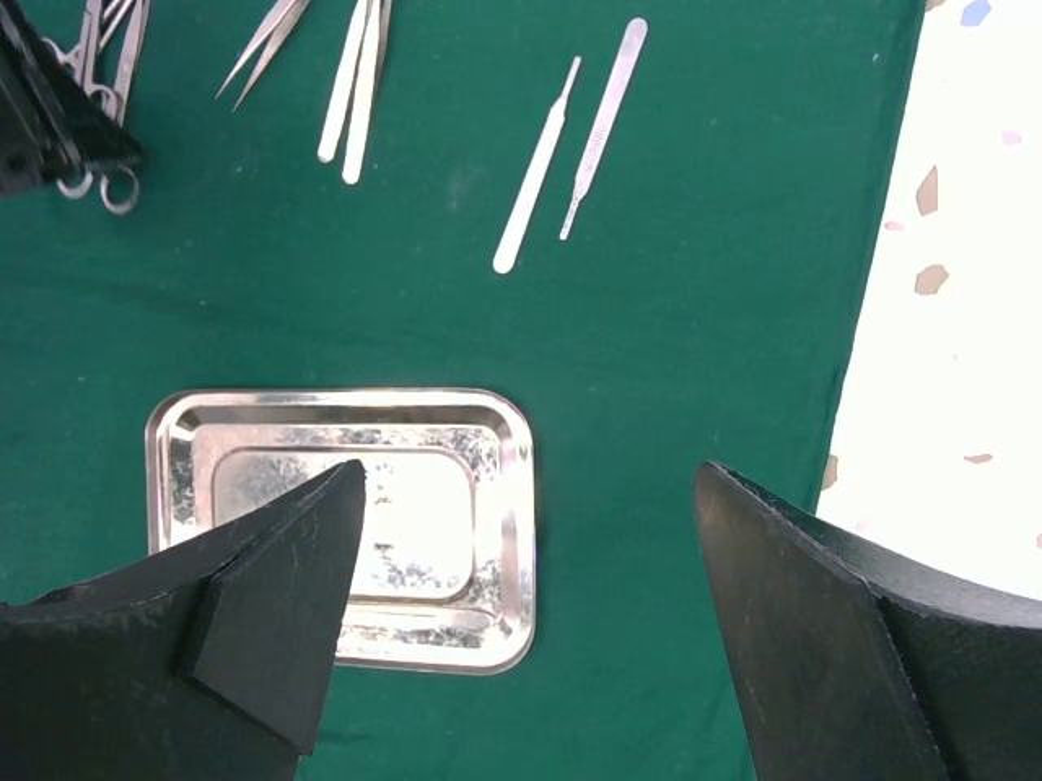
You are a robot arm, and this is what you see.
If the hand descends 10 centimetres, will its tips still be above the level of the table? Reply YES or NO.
YES.
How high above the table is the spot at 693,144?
Around 0.0 centimetres.
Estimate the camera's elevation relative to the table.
Around 36.1 centimetres.
